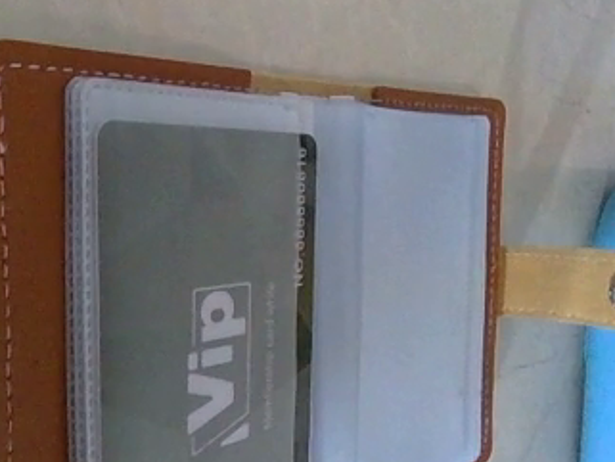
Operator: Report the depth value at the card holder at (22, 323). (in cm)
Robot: ~10.5 cm
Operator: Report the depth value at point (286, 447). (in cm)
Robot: ~15.0 cm
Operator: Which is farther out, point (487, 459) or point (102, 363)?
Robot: point (487, 459)
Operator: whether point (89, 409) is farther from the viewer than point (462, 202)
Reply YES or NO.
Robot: NO
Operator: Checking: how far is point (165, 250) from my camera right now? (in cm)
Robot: ~12.2 cm
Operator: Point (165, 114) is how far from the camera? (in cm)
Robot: ~12.1 cm
